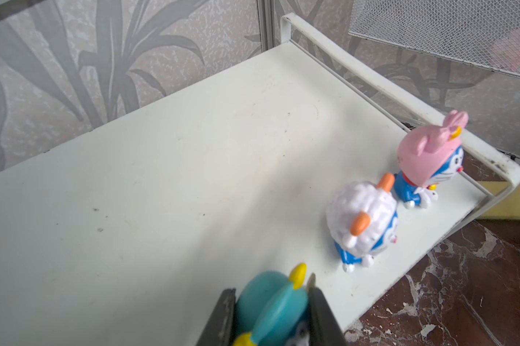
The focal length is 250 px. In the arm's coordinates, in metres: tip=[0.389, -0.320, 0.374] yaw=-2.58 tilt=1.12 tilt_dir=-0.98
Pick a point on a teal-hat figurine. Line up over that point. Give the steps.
Teal-hat figurine: pixel (268, 318)
Where the gripper would land: (272, 304)
Gap right in the picture ≈ 0.001 m
Gap up in the picture ≈ -0.006 m
Picture right, in the arm's axes = (cos(yaw), sin(yaw)) = (cos(-2.58), sin(-2.58)) = (-0.846, -0.533)
Picture up, in the arm's axes = (-sin(yaw), cos(yaw)) = (0.533, -0.846)
Move = gap right × picture right + gap up × picture up = 0.001 × (-0.846, -0.533) + (-0.006) × (0.533, -0.846) = (-0.004, 0.005) m
Target = tip + move = (0.389, -0.320) + (-0.004, 0.005) = (0.385, -0.315) m
Distance to move = √((-0.004)² + 0.005²) = 0.006 m
Already lined up (within 0.02 m)? 0.006 < 0.02, so yes
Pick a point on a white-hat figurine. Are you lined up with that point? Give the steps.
White-hat figurine: pixel (361, 221)
Where the gripper would land: (272, 304)
Gap right in the picture ≈ 0.035 m
Gap up in the picture ≈ 0.022 m
Picture right, in the arm's axes = (cos(yaw), sin(yaw)) = (cos(-2.58), sin(-2.58)) = (-0.846, -0.533)
Picture up, in the arm's axes = (-sin(yaw), cos(yaw)) = (0.533, -0.846)
Move = gap right × picture right + gap up × picture up = 0.035 × (-0.846, -0.533) + 0.022 × (0.533, -0.846) = (-0.018, -0.037) m
Target = tip + move = (0.389, -0.320) + (-0.018, -0.037) = (0.371, -0.357) m
Distance to move = √((-0.018)² + (-0.037)²) = 0.041 m
Lined up (within 0.02 m)? 0.041 ≥ 0.02, so no
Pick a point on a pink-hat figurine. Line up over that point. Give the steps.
Pink-hat figurine: pixel (425, 161)
Where the gripper would land: (272, 304)
Gap right in the picture ≈ 0.072 m
Gap up in the picture ≈ 0.051 m
Picture right, in the arm's axes = (cos(yaw), sin(yaw)) = (cos(-2.58), sin(-2.58)) = (-0.846, -0.533)
Picture up, in the arm's axes = (-sin(yaw), cos(yaw)) = (0.533, -0.846)
Move = gap right × picture right + gap up × picture up = 0.072 × (-0.846, -0.533) + 0.051 × (0.533, -0.846) = (-0.034, -0.082) m
Target = tip + move = (0.389, -0.320) + (-0.034, -0.082) = (0.355, -0.402) m
Distance to move = √((-0.034)² + (-0.082)²) = 0.089 m
Already lined up (within 0.02 m)? 0.089 ≥ 0.02, so no
